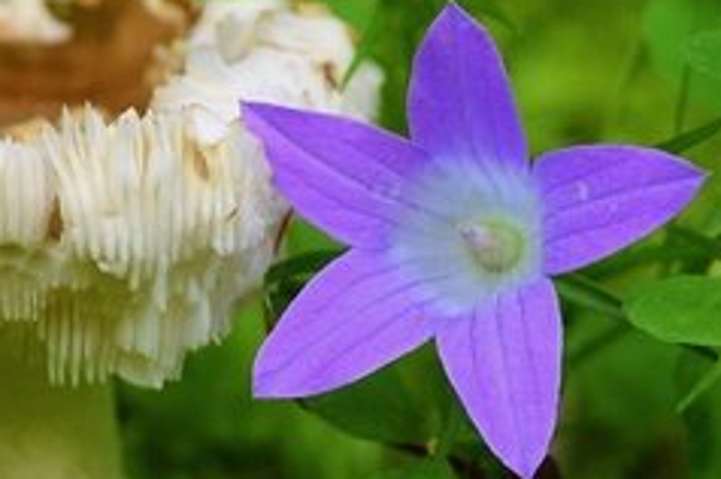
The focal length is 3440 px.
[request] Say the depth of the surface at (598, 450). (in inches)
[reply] 17.6 inches from the camera.
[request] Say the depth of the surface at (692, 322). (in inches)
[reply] 11.8 inches from the camera.
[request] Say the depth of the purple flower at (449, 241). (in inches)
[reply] 12.1 inches from the camera.
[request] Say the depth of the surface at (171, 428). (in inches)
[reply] 16.8 inches from the camera.
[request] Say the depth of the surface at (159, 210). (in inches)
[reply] 11.8 inches from the camera.
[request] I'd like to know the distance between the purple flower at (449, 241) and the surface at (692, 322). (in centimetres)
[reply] Somewhere around 2.3 centimetres.
